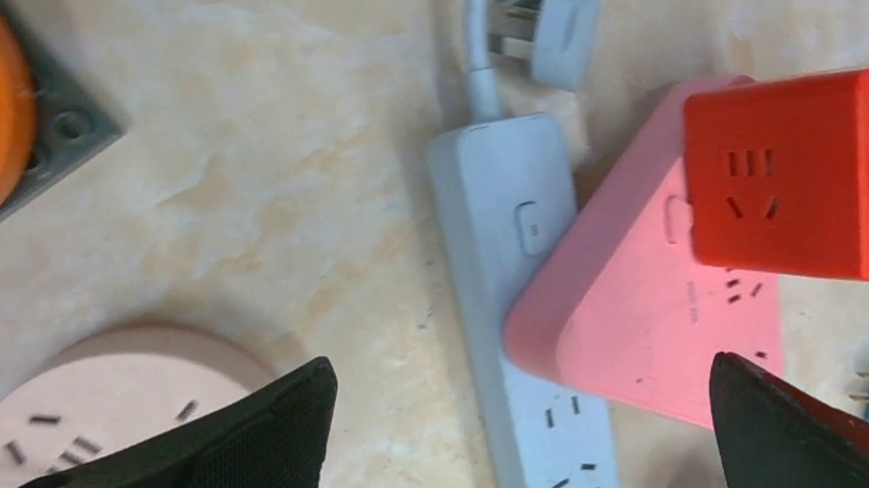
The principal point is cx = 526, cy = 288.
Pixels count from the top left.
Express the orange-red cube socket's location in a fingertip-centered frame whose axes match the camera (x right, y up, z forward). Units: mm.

81, 59, 25

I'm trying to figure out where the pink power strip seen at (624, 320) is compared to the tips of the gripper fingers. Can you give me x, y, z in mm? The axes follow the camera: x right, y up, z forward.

32, 9, 57

